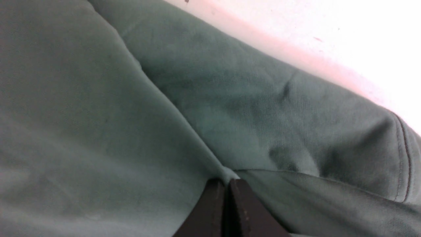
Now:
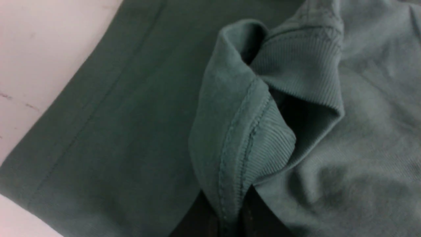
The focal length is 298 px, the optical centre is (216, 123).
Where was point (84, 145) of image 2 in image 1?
out of view
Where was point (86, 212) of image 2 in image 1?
out of view
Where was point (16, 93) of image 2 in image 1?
out of view
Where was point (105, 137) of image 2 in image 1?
out of view
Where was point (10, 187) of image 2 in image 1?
out of view
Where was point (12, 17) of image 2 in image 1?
out of view
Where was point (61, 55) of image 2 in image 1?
out of view
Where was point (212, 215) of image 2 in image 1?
on the gripper
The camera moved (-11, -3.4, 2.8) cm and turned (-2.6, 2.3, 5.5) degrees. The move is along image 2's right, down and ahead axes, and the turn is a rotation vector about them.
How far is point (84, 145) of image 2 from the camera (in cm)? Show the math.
In image 1: out of view, so can't triangulate
Depth by eye ≈ 17.4 cm
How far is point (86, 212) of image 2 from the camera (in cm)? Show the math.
In image 1: out of view, so can't triangulate
Depth by eye ≈ 16.8 cm
